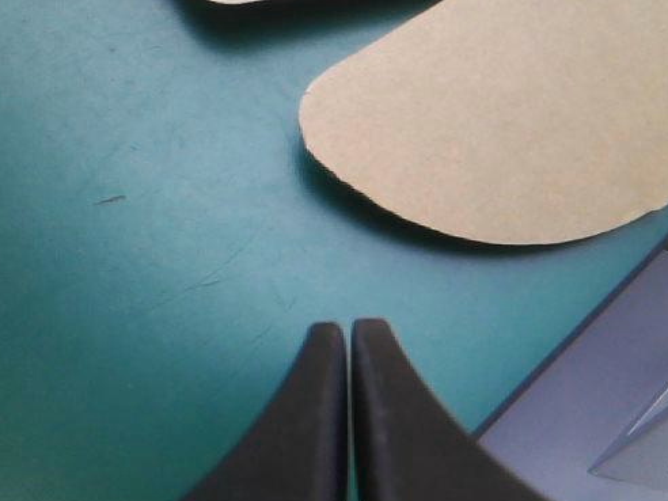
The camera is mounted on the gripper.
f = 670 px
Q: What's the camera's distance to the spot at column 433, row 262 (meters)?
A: 0.217
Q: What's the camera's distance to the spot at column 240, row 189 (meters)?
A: 0.216
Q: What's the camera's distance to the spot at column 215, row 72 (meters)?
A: 0.223
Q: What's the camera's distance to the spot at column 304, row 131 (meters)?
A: 0.216
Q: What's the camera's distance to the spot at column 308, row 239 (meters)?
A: 0.215
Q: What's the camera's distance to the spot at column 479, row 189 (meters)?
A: 0.218
